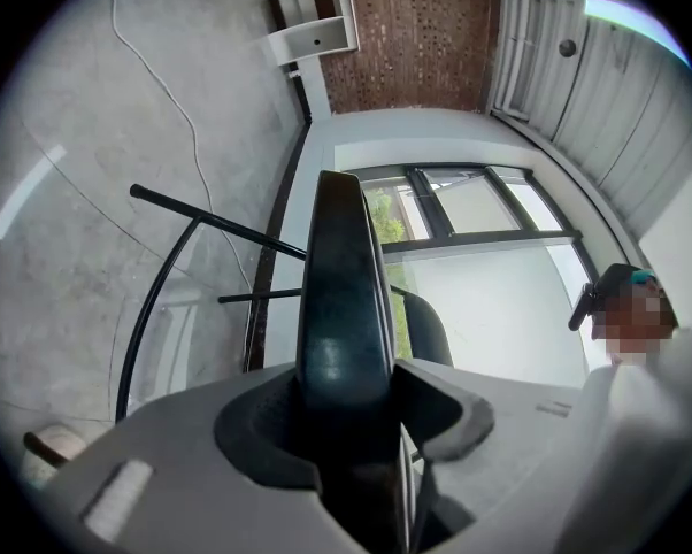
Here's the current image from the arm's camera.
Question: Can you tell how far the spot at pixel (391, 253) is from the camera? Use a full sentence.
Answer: The image puts the spot at pixel (391, 253) at a depth of 97.2 cm.

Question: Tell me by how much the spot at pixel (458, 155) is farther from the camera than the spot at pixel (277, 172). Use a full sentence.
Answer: The depth of the spot at pixel (458, 155) minus the depth of the spot at pixel (277, 172) comes out to 20.4 cm.

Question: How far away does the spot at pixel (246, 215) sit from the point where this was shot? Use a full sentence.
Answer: Seen from the camera, the spot at pixel (246, 215) lies at a depth of 70.9 cm.

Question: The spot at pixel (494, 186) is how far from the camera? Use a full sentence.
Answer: Relative to the camera, the spot at pixel (494, 186) sits at a depth of 119.1 cm.

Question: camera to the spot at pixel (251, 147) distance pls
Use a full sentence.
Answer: From the look of it, the spot at pixel (251, 147) is 72.3 cm from the camera.

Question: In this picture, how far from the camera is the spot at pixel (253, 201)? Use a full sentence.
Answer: From the lens, the spot at pixel (253, 201) is about 76.2 cm away.

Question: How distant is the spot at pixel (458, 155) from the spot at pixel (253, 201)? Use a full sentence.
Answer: A straight line from the spot at pixel (253, 201) to the spot at pixel (458, 155) would be 172.0 cm long.

